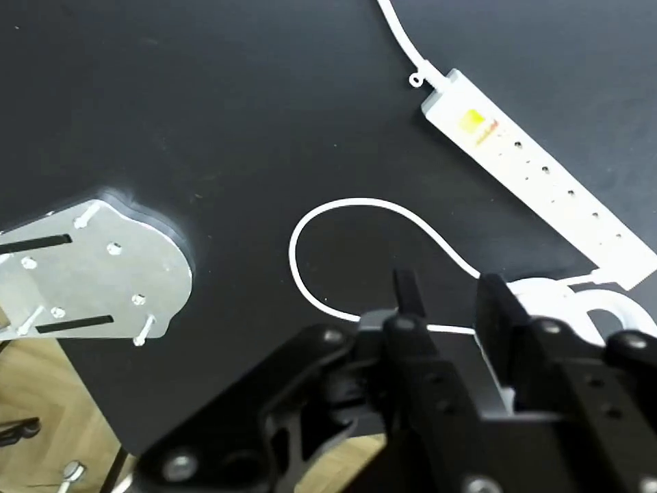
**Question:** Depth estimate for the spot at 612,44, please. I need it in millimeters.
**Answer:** 471

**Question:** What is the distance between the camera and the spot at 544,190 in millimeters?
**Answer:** 511

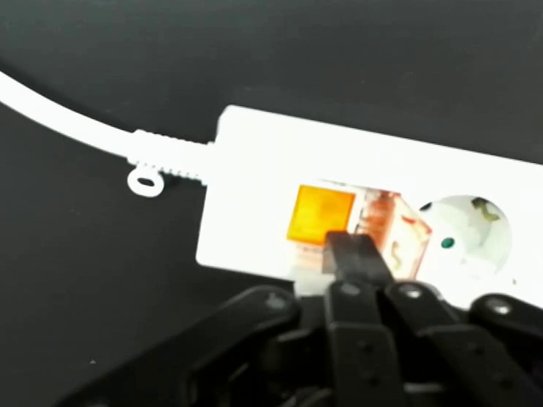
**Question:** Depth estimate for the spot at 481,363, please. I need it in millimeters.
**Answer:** 95

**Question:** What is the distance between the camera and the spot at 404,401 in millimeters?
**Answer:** 84

